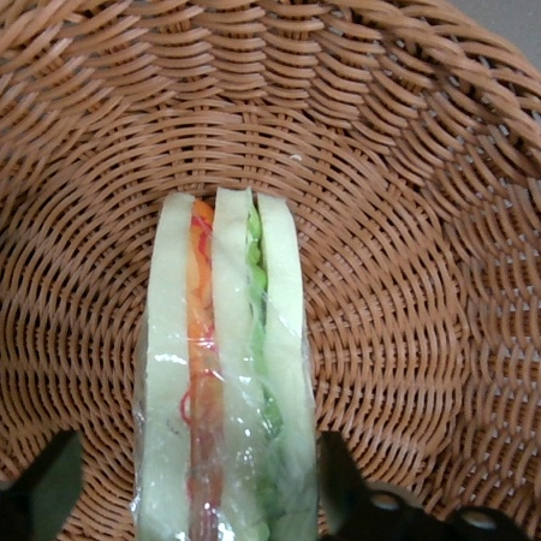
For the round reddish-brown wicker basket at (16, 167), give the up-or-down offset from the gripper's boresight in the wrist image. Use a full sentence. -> To line the gripper up with the round reddish-brown wicker basket in its own frame, it must move 0.098 m up.
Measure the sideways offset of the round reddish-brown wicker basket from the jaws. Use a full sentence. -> Taken left-right from the claw, the round reddish-brown wicker basket is located 0.077 m left.
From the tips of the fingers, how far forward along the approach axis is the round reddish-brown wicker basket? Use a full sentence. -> The approach-axis offset between the TCP and the round reddish-brown wicker basket is 0.042 m.
